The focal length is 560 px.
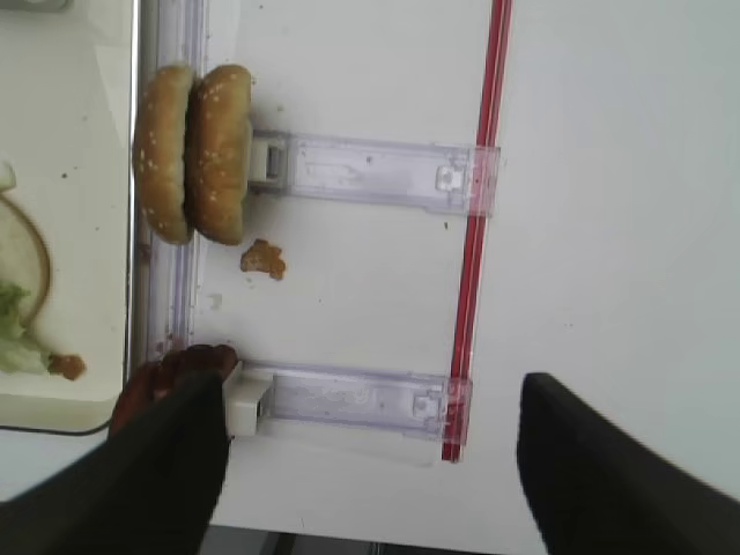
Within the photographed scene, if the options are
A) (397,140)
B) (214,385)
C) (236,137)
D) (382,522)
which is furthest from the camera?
(382,522)

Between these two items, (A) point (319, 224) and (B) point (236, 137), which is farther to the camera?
(A) point (319, 224)

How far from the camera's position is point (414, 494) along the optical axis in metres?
0.338

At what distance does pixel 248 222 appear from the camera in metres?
0.321

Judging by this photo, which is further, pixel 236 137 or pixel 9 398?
pixel 9 398

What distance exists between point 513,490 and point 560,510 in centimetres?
26.2

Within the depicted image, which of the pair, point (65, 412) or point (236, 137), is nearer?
point (236, 137)

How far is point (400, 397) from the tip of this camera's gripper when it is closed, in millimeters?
218

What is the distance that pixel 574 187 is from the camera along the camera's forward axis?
31.5 cm

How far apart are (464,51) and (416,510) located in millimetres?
266

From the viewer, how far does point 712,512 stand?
0.227 feet

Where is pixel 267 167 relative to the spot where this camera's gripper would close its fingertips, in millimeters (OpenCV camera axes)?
(-52, -79, 158)

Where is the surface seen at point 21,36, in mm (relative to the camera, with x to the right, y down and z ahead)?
(-192, -122, 310)

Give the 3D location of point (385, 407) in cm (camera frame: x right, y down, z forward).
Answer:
(0.7, 8.7, 33.2)

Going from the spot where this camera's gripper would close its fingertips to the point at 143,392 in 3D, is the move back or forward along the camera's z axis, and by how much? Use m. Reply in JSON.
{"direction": "forward", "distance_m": 0.153}

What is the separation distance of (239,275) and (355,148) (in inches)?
3.87

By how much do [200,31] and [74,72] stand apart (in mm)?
73

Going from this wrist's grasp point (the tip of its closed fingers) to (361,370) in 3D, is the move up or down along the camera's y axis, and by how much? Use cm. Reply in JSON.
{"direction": "down", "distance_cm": 3.2}

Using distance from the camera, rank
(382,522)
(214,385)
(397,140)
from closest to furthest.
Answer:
(214,385) < (397,140) < (382,522)

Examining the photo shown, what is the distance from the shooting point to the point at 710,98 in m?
0.307

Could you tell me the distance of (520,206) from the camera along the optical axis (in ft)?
1.039

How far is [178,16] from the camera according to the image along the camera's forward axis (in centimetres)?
30.8

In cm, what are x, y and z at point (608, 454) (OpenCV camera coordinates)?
(3.5, 2.9, 8.4)

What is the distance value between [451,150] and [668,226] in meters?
0.128

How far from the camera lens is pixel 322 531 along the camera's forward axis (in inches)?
13.46

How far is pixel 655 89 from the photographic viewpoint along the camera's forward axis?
1.008 feet

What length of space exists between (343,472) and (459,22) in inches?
10.40
